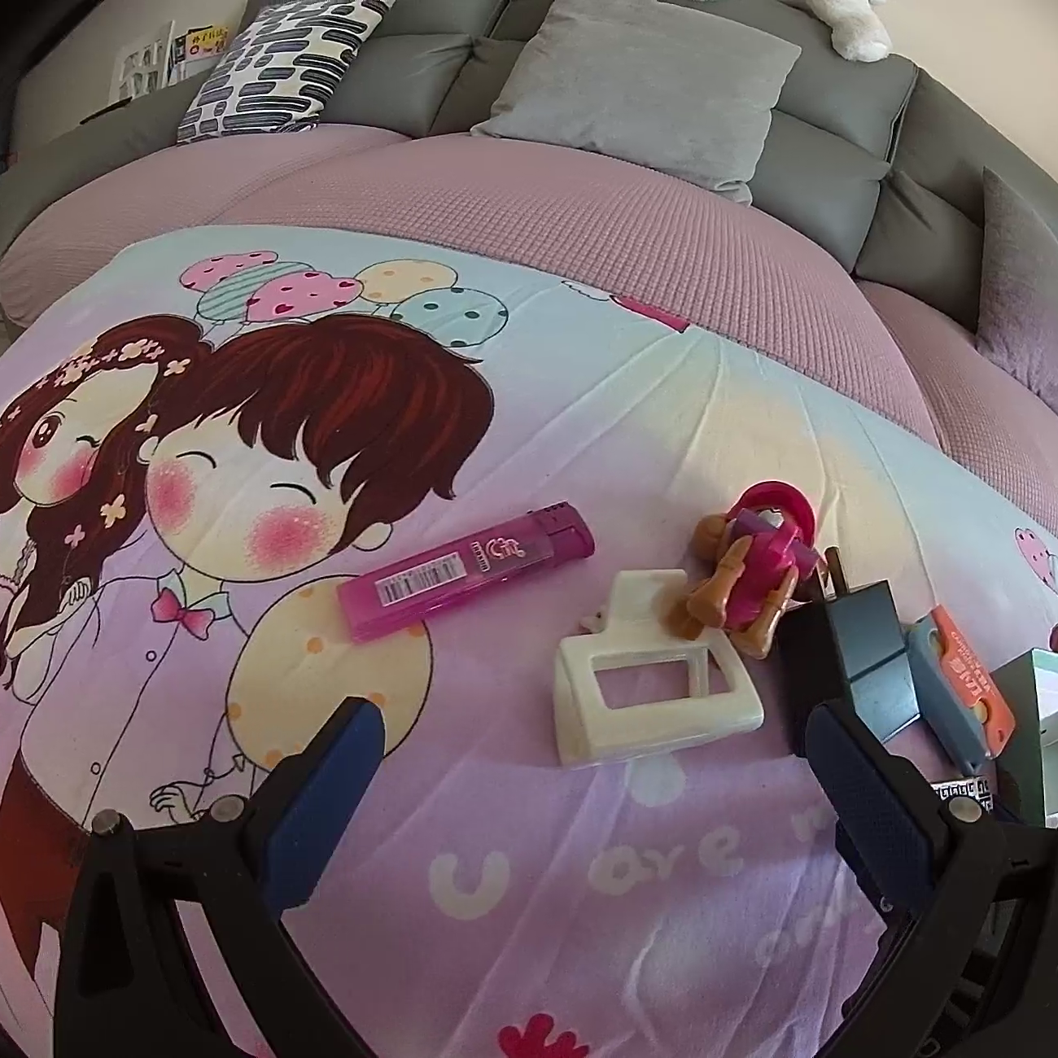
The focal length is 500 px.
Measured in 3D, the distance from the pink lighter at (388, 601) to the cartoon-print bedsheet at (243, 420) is 11 cm.
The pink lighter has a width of 2 cm.
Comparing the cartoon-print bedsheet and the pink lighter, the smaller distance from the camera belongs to the pink lighter.
